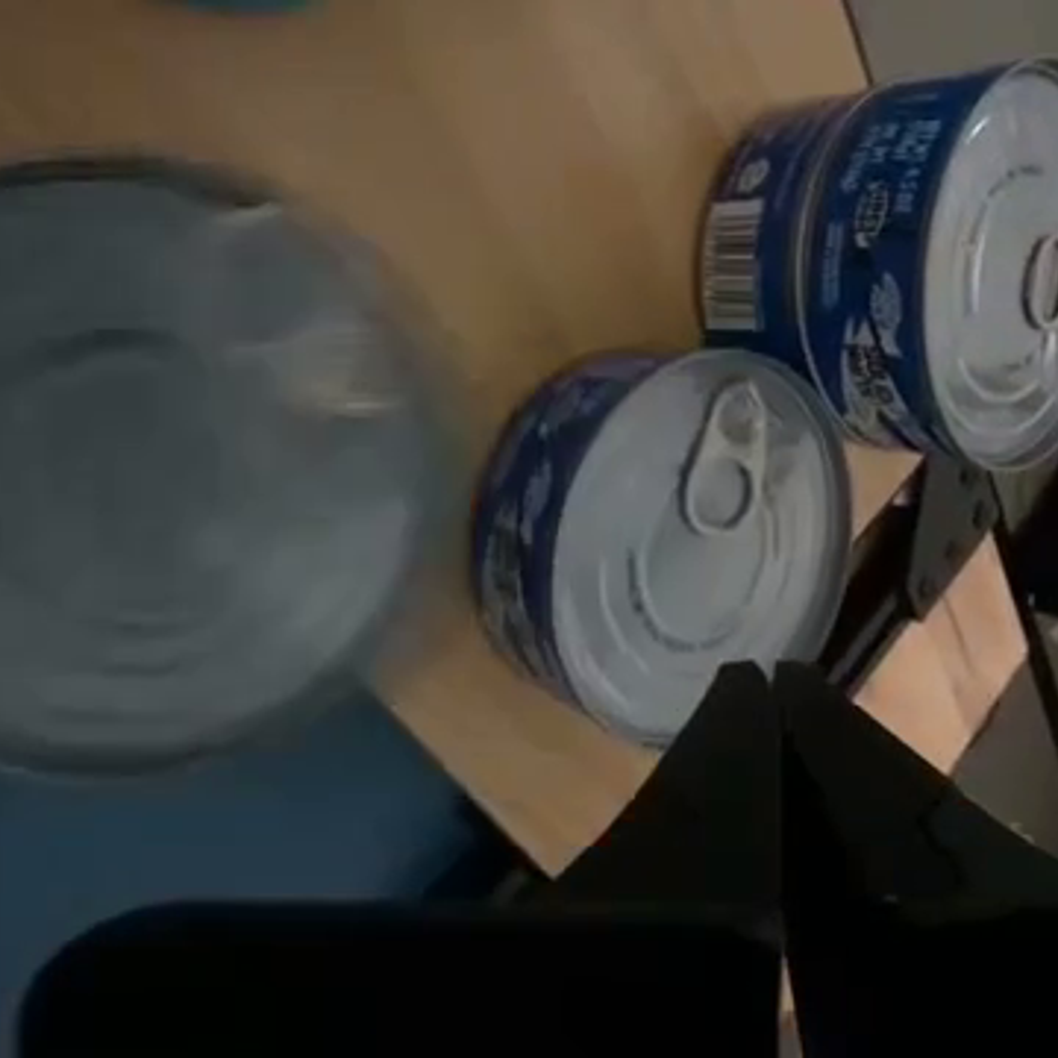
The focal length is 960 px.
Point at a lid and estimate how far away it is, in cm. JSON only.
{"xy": [1027, 245], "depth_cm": 19.8}
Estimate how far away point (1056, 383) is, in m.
0.218
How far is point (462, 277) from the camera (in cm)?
18.3
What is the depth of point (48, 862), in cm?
19.2
